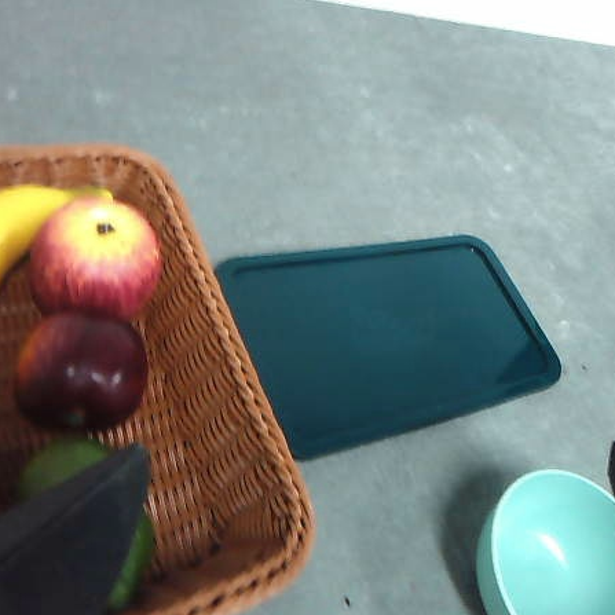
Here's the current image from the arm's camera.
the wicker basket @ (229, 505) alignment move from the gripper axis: Left 85 mm / down 151 mm
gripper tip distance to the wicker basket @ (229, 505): 249 mm
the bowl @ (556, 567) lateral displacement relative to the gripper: Right 117 mm
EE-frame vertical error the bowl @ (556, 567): Down 242 mm
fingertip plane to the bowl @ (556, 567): 230 mm
